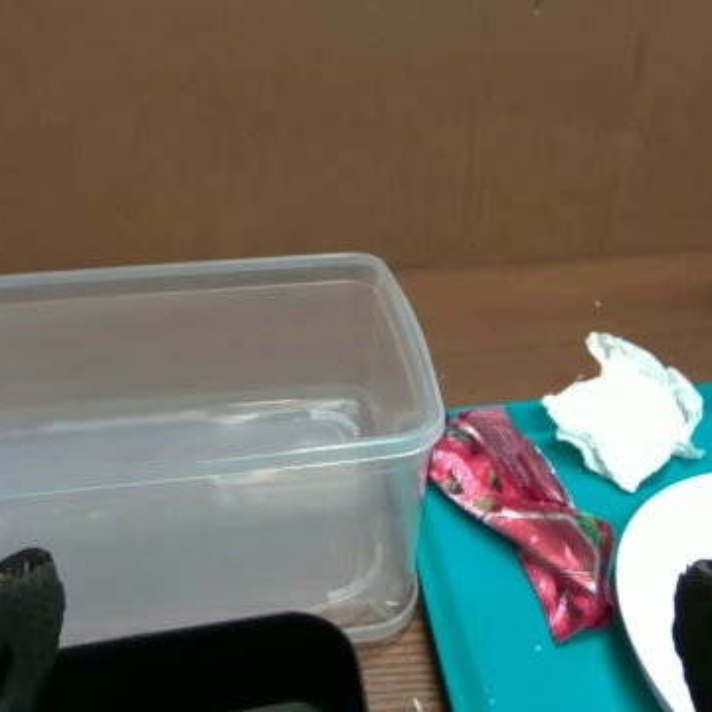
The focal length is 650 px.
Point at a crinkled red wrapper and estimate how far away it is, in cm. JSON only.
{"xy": [491, 467], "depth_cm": 33.8}
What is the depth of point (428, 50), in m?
0.53
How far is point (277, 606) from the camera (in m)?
0.26
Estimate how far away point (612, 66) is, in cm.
55.4
